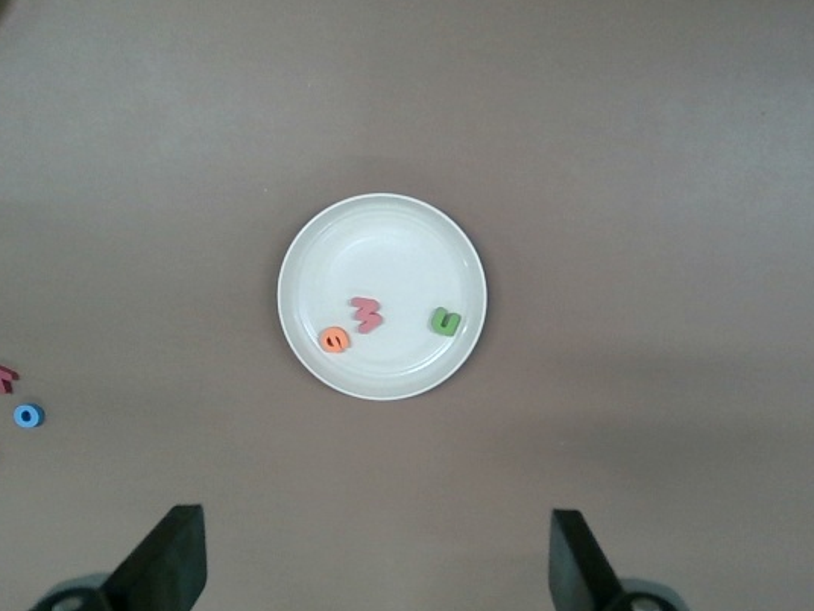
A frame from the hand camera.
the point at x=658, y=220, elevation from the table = 0.000 metres
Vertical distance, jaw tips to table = 0.425 metres
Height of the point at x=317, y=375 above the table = 0.021 metres
